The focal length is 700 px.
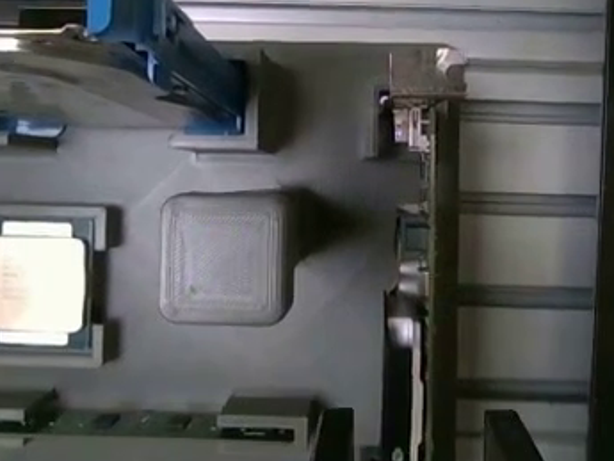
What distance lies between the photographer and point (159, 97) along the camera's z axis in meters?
0.212

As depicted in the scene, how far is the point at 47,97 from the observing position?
22.1 centimetres

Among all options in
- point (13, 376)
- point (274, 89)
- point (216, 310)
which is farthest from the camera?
point (13, 376)

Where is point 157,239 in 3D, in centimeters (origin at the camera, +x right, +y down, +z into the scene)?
(-6.3, 0.3, 30.3)

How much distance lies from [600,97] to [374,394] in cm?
15.9

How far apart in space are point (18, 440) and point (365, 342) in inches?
5.52

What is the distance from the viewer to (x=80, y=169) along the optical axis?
0.305 m

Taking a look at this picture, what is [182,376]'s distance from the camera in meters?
0.306

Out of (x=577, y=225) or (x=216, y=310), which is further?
(x=577, y=225)

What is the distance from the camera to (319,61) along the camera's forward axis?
29.4 centimetres

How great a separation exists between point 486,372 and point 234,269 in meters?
0.179

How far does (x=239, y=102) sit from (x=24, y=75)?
89 mm

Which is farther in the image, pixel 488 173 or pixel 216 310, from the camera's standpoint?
pixel 488 173

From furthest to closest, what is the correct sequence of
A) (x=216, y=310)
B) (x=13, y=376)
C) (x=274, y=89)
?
(x=13, y=376)
(x=274, y=89)
(x=216, y=310)

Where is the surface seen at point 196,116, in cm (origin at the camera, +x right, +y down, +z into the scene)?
(-4.0, -4.2, 25.6)

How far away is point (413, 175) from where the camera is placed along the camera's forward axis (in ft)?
0.962

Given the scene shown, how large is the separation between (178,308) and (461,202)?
0.170 m

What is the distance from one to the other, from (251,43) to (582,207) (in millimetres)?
159

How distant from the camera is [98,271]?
12.04 inches

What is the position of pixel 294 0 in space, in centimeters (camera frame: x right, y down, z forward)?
(-0.5, -10.0, 29.9)

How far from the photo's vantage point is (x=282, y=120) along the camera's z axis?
29.6 cm

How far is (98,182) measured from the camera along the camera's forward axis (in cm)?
30.4

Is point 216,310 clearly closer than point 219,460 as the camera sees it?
Yes
